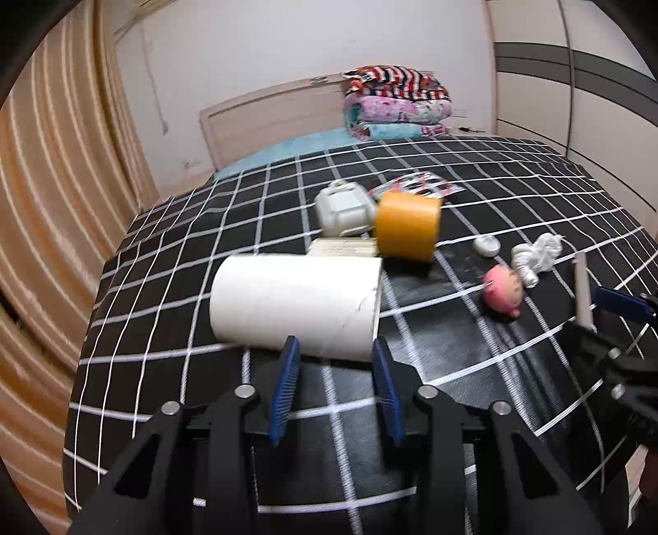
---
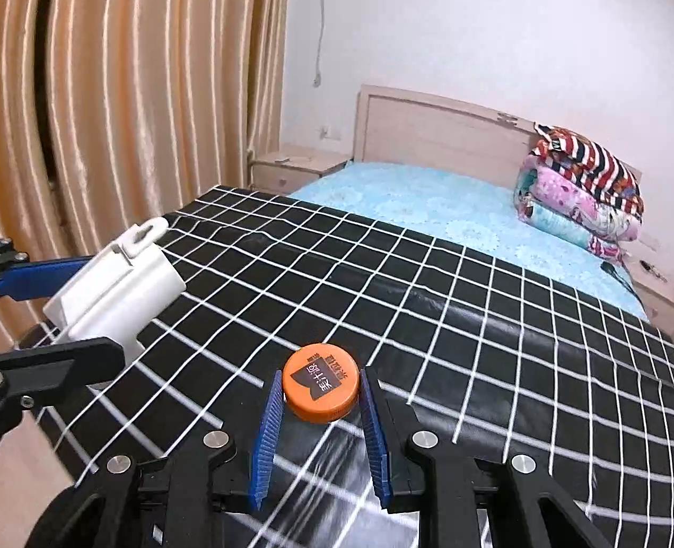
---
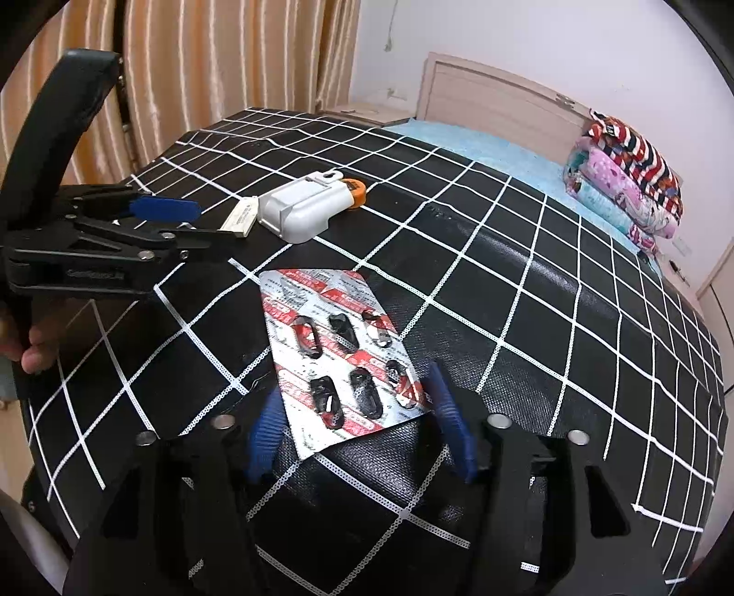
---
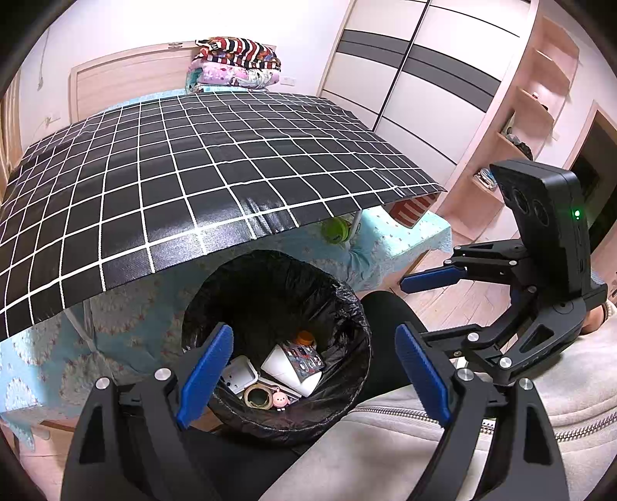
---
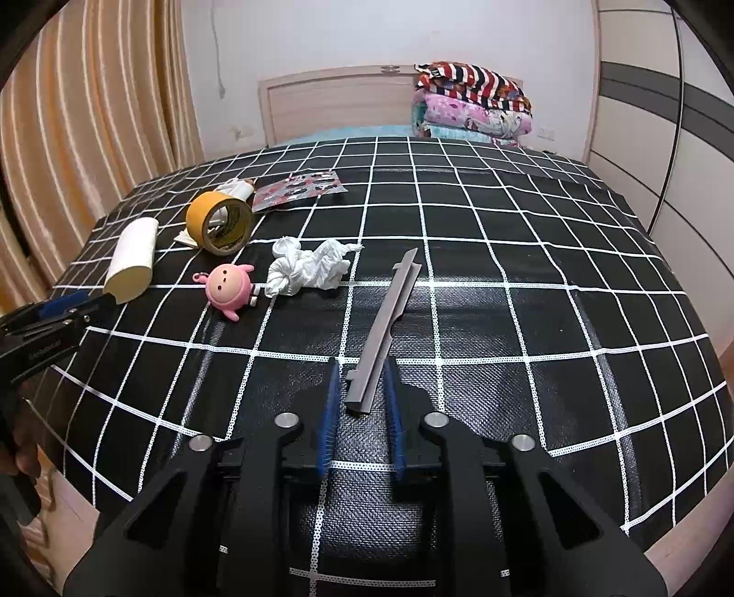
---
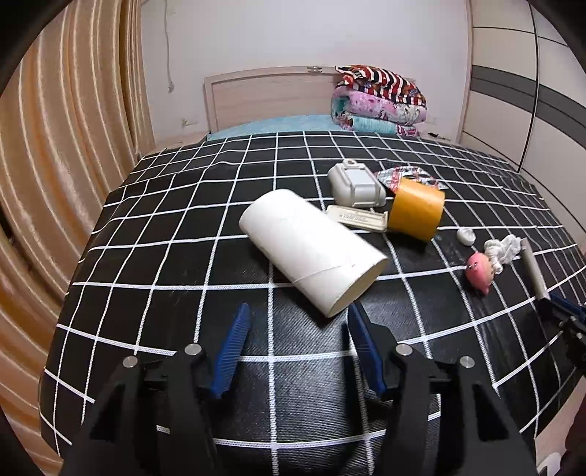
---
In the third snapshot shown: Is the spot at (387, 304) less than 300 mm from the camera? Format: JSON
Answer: {"result": true}
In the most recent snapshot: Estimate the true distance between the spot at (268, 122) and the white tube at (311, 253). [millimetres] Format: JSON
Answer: {"result_mm": 1766}
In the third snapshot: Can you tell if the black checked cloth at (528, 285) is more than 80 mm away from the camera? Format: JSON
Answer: {"result": true}
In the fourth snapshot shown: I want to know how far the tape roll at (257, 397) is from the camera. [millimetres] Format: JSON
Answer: {"result_mm": 341}
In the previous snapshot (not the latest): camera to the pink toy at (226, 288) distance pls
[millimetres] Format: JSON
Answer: {"result_mm": 148}
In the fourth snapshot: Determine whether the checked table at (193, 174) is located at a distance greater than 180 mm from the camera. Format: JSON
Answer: {"result": true}
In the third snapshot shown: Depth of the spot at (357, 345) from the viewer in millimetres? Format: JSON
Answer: {"result_mm": 126}
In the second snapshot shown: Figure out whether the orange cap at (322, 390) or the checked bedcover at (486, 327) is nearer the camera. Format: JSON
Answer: {"result": "orange cap"}
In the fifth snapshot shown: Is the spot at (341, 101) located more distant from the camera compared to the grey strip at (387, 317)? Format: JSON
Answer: {"result": true}
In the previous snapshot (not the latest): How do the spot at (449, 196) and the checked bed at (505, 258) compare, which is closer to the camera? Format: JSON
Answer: {"result": "checked bed at (505, 258)"}
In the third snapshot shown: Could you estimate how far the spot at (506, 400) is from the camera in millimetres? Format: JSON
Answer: {"result_mm": 126}
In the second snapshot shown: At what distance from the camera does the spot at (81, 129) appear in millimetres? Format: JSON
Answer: {"result_mm": 924}
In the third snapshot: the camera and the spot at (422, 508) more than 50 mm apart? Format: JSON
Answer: {"result": true}
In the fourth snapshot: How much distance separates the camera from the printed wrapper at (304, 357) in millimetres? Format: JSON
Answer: {"result_mm": 399}
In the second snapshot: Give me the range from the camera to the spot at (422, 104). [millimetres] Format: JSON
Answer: {"result_mm": 1686}
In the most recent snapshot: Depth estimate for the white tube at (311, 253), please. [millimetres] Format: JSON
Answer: {"result_mm": 128}
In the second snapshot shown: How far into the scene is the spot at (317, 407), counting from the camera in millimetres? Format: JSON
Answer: {"result_mm": 105}
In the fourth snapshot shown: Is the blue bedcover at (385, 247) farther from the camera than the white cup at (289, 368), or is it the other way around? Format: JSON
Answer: {"result": "blue bedcover"}
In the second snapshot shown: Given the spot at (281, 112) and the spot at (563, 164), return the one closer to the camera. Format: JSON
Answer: {"result": "spot at (563, 164)"}
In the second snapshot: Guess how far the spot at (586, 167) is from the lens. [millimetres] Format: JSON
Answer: {"result_mm": 1087}
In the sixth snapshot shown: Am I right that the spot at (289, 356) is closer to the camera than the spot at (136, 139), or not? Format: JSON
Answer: {"result": true}
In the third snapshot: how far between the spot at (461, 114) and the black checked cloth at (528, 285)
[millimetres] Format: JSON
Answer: {"result_mm": 1785}
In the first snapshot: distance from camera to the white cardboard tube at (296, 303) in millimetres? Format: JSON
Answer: {"result_mm": 126}
